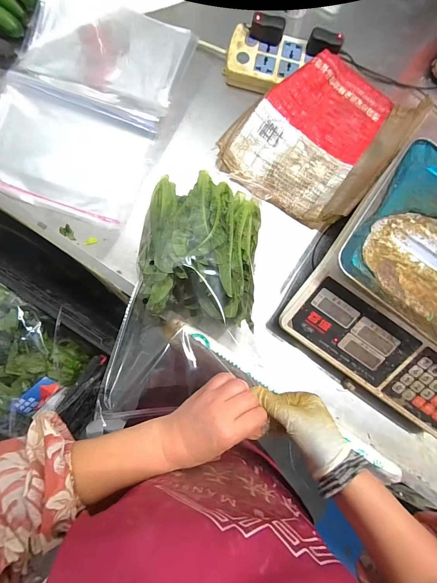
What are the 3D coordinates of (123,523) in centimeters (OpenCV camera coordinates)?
(-6.2, 15.1, 19.2)

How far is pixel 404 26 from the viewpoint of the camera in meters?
0.63

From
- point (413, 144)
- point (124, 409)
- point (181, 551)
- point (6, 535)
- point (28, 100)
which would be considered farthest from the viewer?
point (28, 100)

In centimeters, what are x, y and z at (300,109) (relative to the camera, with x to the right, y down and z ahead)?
(14.0, -31.0, 50.1)

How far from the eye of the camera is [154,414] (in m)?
0.38

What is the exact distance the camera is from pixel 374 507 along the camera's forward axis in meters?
0.28

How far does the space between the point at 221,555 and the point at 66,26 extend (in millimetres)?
737

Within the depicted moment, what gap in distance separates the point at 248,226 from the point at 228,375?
8.16 inches

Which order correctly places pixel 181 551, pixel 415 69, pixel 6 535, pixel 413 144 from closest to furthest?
pixel 181 551 < pixel 6 535 < pixel 413 144 < pixel 415 69

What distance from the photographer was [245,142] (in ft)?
1.62

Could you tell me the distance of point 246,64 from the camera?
49.7cm

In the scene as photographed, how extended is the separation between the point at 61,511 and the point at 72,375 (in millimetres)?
222

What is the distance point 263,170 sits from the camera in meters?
0.51

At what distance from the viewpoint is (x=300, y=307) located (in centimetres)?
43.1

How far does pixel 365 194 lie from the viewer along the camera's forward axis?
1.464ft

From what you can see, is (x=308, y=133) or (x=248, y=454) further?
(x=308, y=133)

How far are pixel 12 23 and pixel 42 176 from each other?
24.8 centimetres

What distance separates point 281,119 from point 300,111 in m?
0.04

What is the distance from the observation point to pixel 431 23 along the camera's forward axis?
600mm

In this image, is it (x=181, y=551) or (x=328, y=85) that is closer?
(x=181, y=551)

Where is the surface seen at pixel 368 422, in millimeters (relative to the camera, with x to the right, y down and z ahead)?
(240, 209, 469)

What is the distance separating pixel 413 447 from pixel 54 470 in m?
0.51

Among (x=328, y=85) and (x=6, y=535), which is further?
(x=328, y=85)
